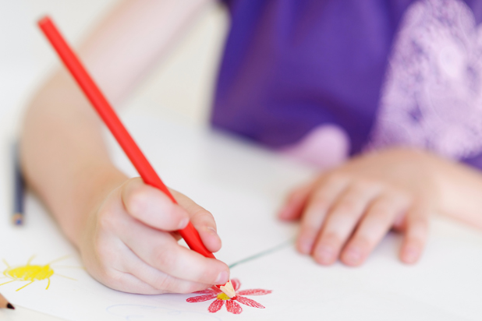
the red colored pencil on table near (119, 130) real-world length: 15.7 centimeters
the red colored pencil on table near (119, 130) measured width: 0.6 centimeters
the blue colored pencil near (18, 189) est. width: 0.7 centimeters
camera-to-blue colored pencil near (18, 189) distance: 45.5 centimeters
